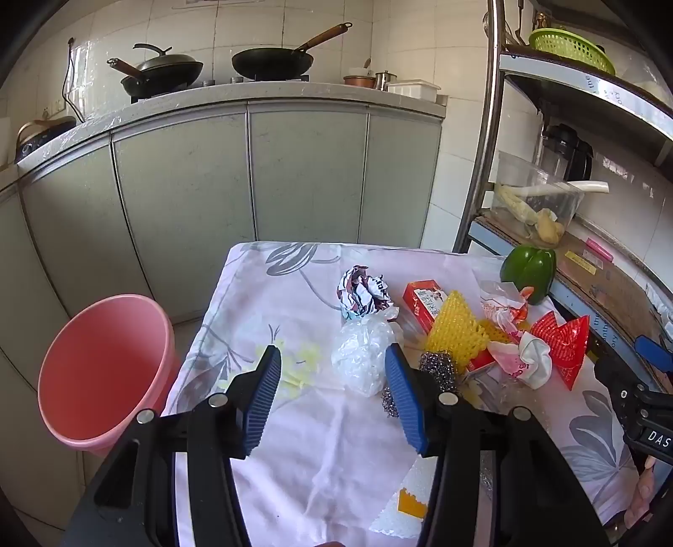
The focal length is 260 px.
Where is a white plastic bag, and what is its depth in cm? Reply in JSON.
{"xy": [363, 341], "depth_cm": 19.7}
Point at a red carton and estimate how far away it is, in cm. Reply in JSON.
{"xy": [424, 297], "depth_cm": 28.8}
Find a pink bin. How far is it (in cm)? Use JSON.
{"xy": [131, 375], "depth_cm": 30.9}
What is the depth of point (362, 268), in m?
0.278
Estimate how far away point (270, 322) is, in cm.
27.8
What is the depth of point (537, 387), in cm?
16.1
